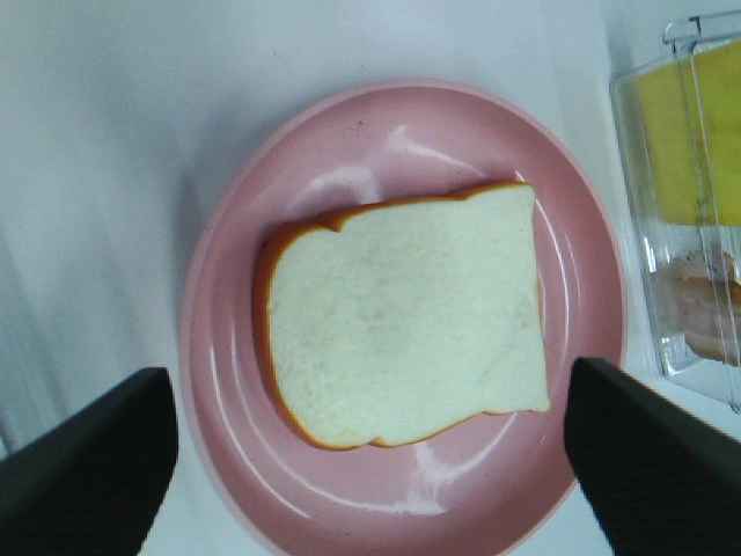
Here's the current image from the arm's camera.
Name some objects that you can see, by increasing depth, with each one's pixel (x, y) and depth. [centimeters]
1. clear plastic container: [31, 403]; 20.5 cm
2. white bread slice: [390, 323]; 23.1 cm
3. pink plate: [479, 487]; 27.6 cm
4. clear plastic container: [677, 115]; 28.1 cm
5. yellow sponge: [669, 139]; 29.0 cm
6. brown food item: [708, 298]; 29.4 cm

